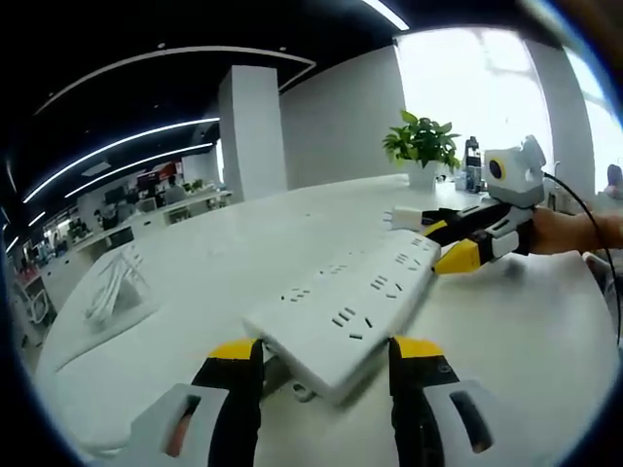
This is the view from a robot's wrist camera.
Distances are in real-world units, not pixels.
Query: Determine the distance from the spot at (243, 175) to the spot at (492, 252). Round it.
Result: 277 cm
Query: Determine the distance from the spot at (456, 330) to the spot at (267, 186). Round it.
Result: 291 cm
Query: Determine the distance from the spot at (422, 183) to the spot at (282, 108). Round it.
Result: 363 cm
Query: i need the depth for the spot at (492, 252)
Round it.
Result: 14 cm
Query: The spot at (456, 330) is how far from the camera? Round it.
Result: 12 cm
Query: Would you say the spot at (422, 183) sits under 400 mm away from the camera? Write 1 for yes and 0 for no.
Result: 0
